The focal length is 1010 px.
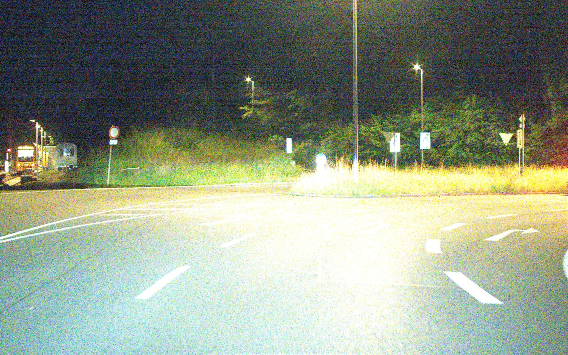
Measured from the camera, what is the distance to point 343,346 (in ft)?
27.0

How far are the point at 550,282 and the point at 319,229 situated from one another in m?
8.85

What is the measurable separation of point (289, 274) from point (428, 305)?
2796mm

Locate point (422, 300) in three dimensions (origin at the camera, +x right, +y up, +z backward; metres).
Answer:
(1.54, -1.38, -11.11)

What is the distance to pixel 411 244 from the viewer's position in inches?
734

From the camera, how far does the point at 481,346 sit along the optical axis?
835cm

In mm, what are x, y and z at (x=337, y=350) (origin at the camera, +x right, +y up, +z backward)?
(446, -1397, -8077)

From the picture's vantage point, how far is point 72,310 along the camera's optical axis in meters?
9.74

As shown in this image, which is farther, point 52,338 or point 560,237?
point 560,237

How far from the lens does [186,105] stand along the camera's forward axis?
60104mm

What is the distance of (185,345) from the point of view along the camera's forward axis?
26.6 feet

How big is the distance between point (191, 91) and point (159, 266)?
4648 cm

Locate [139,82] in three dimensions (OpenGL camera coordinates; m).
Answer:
(-11.20, 7.11, -79.50)

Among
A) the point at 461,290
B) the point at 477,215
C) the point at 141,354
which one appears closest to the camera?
the point at 141,354

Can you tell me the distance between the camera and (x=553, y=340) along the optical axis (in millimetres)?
8658

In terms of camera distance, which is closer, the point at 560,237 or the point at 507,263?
the point at 507,263

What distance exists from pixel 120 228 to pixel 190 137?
1294 inches

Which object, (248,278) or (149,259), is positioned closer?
(248,278)

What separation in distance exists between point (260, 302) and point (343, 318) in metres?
1.18

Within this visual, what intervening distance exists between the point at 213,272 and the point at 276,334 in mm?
4445

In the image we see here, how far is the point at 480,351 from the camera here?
8.16 metres

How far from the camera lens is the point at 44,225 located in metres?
20.0

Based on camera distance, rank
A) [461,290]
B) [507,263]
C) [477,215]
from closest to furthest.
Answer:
[461,290]
[507,263]
[477,215]
